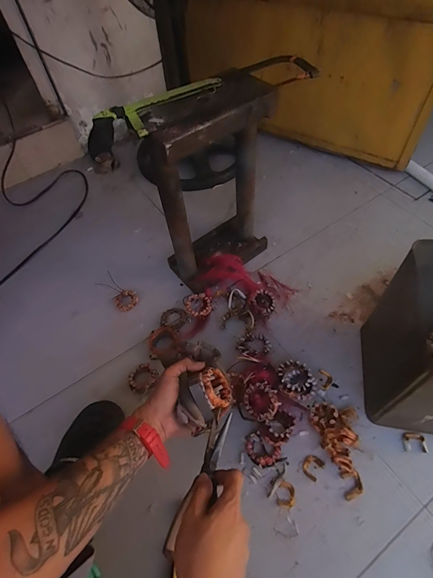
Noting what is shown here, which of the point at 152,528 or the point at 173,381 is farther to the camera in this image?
the point at 152,528

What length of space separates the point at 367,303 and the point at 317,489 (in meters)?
0.440

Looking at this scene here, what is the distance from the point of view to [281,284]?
0.874 m

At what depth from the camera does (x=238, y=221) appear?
3.048ft

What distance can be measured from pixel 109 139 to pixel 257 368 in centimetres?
52.0

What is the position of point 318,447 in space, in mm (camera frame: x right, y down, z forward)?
(202, 313, 652)

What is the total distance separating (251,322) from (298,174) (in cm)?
58.3

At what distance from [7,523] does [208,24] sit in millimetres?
1316

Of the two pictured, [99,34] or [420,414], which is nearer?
[420,414]

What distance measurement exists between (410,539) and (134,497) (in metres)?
0.512

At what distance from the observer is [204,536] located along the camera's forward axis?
1.057 ft

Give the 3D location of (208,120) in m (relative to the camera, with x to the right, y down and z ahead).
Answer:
(-0.013, -0.280, 0.547)

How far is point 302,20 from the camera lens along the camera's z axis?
0.915m

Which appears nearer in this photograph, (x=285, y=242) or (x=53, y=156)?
(x=285, y=242)

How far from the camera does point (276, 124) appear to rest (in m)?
1.123

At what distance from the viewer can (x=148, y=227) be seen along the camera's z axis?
1.006 m

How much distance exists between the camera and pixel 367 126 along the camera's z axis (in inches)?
40.76

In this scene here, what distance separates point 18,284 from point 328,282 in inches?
33.71

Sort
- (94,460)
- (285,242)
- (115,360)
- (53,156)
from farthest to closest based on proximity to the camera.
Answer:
1. (53,156)
2. (285,242)
3. (115,360)
4. (94,460)

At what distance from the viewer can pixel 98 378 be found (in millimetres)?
763

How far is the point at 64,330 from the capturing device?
86.5cm

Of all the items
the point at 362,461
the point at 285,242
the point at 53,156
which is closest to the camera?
the point at 362,461

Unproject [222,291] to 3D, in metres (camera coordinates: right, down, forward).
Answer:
(0.015, 0.007, 0.856)
